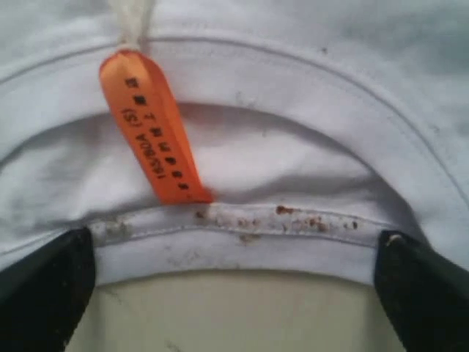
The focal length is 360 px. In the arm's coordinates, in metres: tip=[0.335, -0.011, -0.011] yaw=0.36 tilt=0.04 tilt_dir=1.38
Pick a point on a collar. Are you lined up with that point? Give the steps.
Collar: at (293, 250)
Spot straight below the gripper: (237, 255)
Gap right in the image: about 0.018 m
Gap up in the image: about 0.002 m
Image right, in the arm's axes = (cos(yaw), sin(yaw)) = (cos(0.36), sin(0.36)) = (0.936, 0.352)
Image up, in the arm's axes = (-sin(yaw), cos(yaw)) = (-0.352, 0.936)
Move = gap right * image right + gap up * image up = 0.018 * (0.936, 0.352) + 0.002 * (-0.352, 0.936) = (0.016, 0.008) m
Target = tip + move = (0.335, -0.011) + (0.016, 0.008) = (0.351, -0.003) m
Length of the move = sqrt(0.016^2 + 0.008^2) = 0.018 m
Lined up (within 0.02 m)? 0.018 < 0.02, so yes
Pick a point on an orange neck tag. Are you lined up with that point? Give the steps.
Orange neck tag: at (154, 140)
Spot straight below the gripper: (237, 255)
Gap right in the image: about -0.022 m
Gap up in the image: about 0.044 m
Image right, in the arm's axes = (cos(yaw), sin(yaw)) = (cos(0.36), sin(0.36)) = (0.936, 0.352)
Image up, in the arm's axes = (-sin(yaw), cos(yaw)) = (-0.352, 0.936)
Move = gap right * image right + gap up * image up = -0.022 * (0.936, 0.352) + 0.044 * (-0.352, 0.936) = (-0.036, 0.033) m
Target = tip + move = (0.335, -0.011) + (-0.036, 0.033) = (0.299, 0.022) m
Length of the move = sqrt((-0.036)^2 + 0.033^2) = 0.049 m
Lined up (within 0.02 m)? 0.049 >= 0.02, so no
